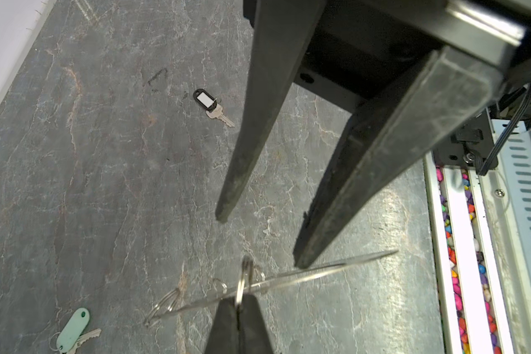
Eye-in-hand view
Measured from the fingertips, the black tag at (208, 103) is 0.389 m away.
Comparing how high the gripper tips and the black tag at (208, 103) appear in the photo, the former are lower.
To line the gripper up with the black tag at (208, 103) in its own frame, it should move 0.038 m left and 0.051 m down.
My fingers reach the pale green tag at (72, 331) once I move 0.198 m left, 0.255 m down and 0.157 m forward.
